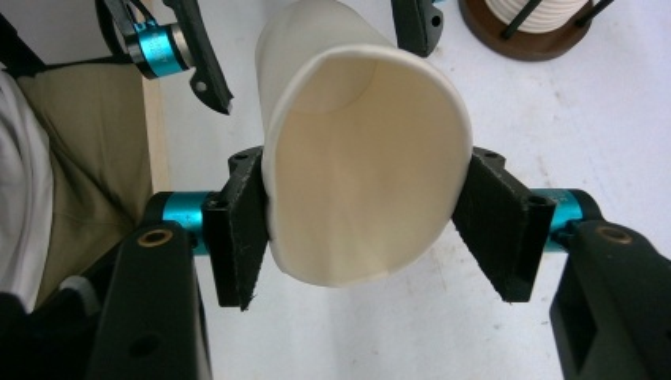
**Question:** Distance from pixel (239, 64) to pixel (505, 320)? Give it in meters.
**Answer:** Roughly 0.258 meters

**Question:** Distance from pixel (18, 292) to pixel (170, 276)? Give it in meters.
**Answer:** Roughly 0.323 meters

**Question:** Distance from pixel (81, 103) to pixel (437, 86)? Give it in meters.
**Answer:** Roughly 0.387 meters

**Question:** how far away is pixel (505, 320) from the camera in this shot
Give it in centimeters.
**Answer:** Roughly 22.3 centimeters

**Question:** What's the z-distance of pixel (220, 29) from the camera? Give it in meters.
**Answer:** Roughly 0.262 meters

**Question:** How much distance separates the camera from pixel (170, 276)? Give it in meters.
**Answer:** Roughly 0.060 meters

